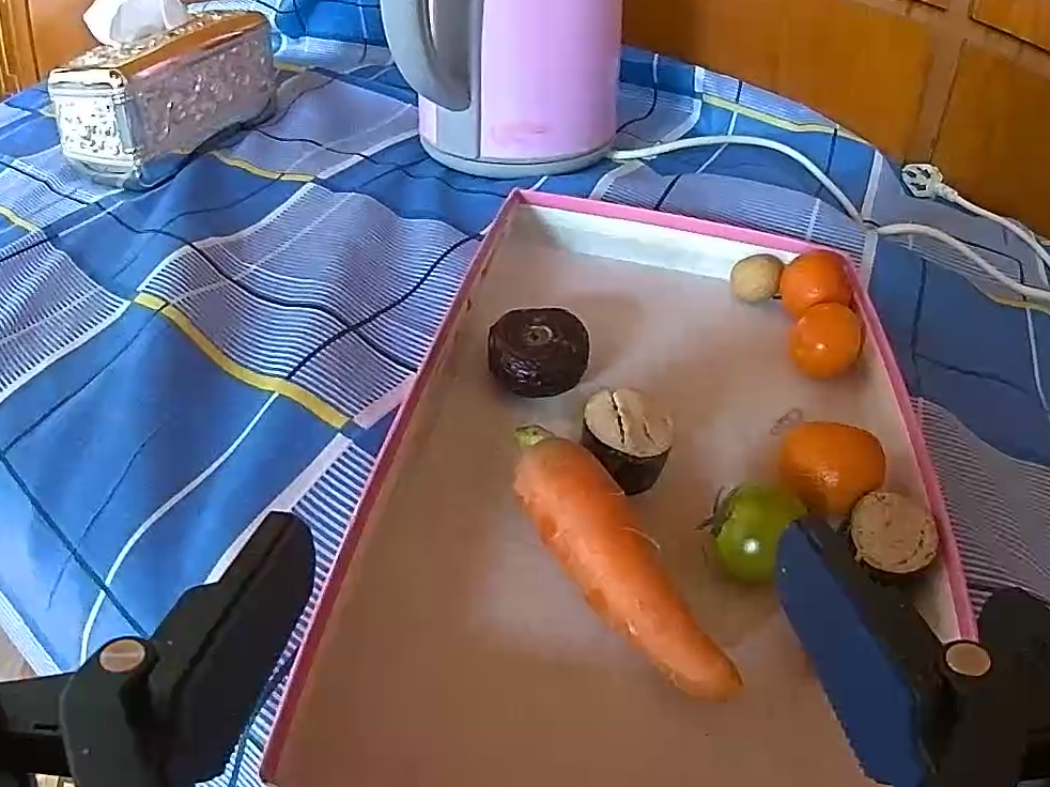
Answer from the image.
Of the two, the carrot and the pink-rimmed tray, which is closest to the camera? the pink-rimmed tray
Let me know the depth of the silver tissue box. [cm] 38.6 centimeters
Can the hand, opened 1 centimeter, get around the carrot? no
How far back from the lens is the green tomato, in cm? 19.2 centimeters
